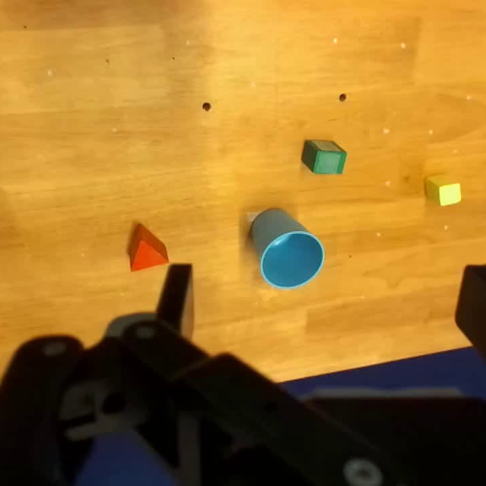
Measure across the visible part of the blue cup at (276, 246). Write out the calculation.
Actual size ~ 10.4 cm
Edges: (252, 225), (312, 278)
Size in pixels = sqrt((312 - 252)**2 + (278 - 225)**2) = 80 px
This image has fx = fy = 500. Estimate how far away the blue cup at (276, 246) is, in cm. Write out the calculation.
Distance = focal length * actual size / size in pixels = 500 * 10.4 / 80 = 65.0 cm
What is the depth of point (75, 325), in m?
0.666
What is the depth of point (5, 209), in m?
0.568
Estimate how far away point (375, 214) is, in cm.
68.6
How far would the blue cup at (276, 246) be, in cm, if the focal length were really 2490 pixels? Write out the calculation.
Distance = focal length * actual size / size in pixels = 2490 * 10.4 / 80 = 323.7 cm
